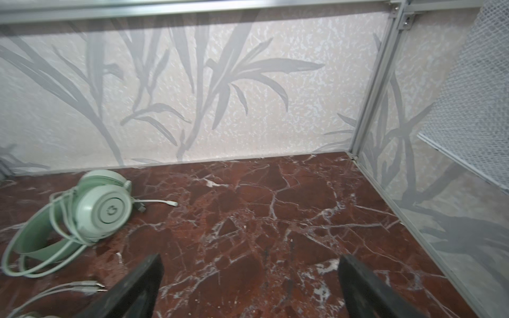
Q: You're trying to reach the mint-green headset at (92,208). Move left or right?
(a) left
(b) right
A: a
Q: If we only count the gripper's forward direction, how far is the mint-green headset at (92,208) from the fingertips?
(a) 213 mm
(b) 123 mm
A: a
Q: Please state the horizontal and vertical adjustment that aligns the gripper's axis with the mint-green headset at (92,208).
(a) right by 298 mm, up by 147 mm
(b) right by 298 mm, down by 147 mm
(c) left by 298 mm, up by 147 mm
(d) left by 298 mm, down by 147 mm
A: d
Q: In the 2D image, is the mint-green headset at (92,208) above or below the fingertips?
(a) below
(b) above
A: b
